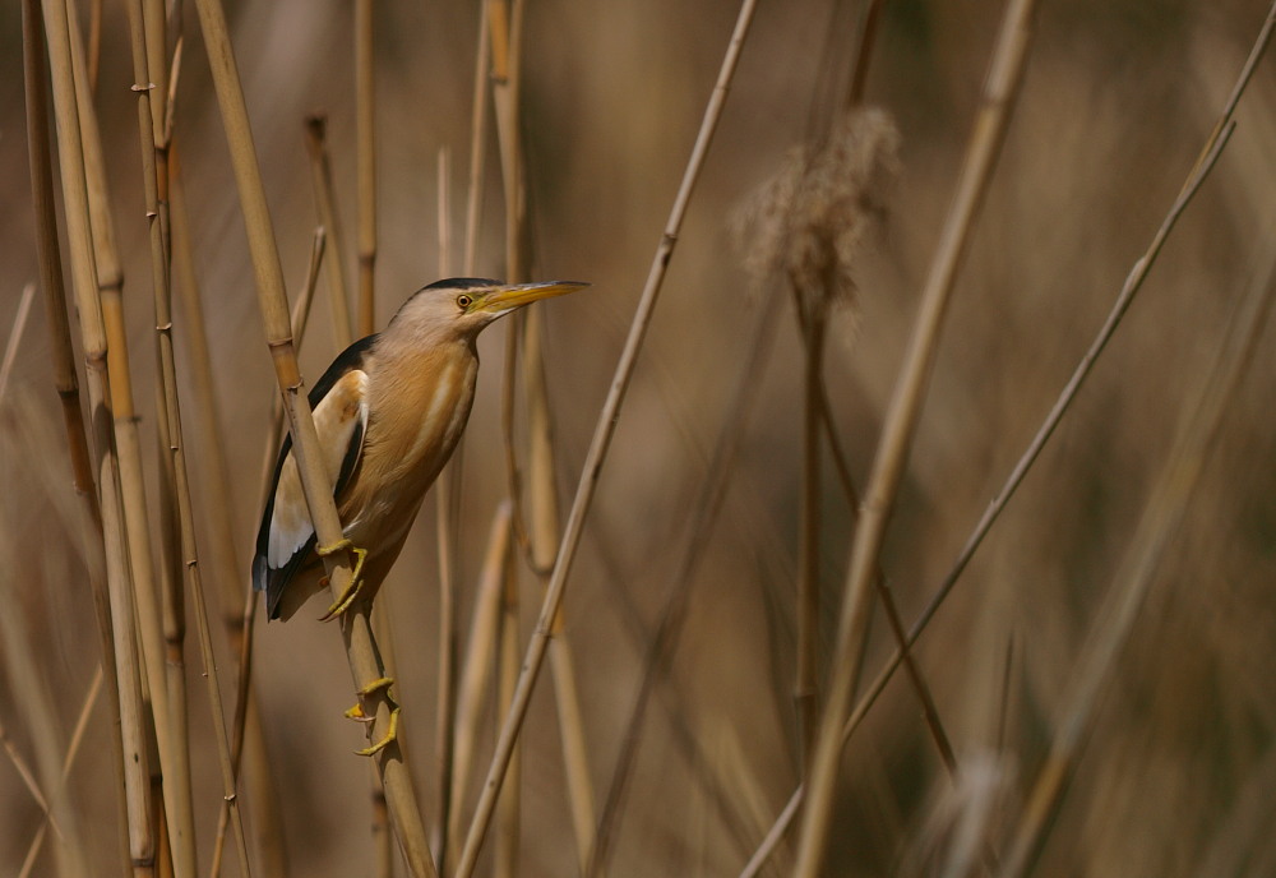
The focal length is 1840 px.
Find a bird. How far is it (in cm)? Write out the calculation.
Location: (383, 442)
Endpoints: (283, 618), (475, 281)
Span in the image = √((475 - 283)² + (618 - 281)²) = 388 px
Physical span ≈ 23.1 cm
Depth = focal length × physical span / span in the image = 1840 × 23.1 / 388 = 109.5 cm
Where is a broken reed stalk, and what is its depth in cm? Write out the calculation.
Location: (445, 571)
Endpoints: (445, 147), (445, 862)
Span in the image = 862 - 147 = 715 px
Physical span ≈ 40.5 cm
Depth = focal length × physical span / span in the image = 1840 × 40.5 / 715 = 104.2 cm
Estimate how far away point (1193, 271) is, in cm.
138.3
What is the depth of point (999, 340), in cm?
128.2
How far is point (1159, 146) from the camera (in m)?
1.40
